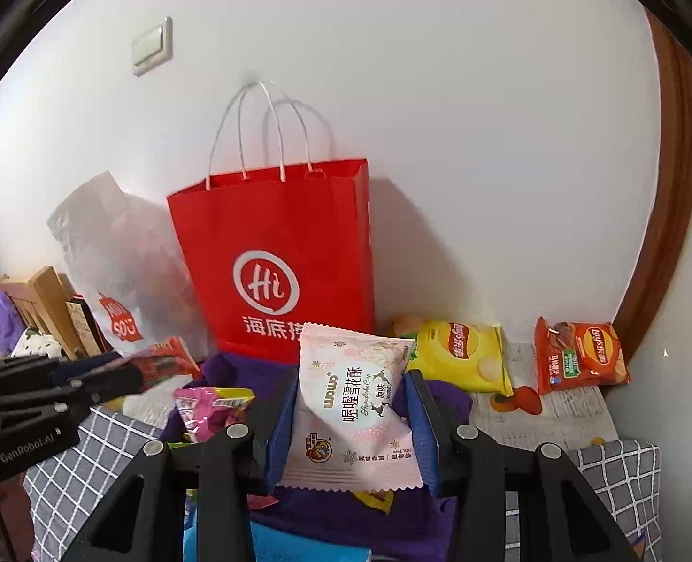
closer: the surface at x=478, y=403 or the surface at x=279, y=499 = the surface at x=279, y=499
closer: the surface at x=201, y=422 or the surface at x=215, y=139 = the surface at x=201, y=422
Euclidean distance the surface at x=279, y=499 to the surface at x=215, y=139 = 44.8 centimeters
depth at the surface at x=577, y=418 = 27.1 centimeters
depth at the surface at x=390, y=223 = 37.0 centimeters
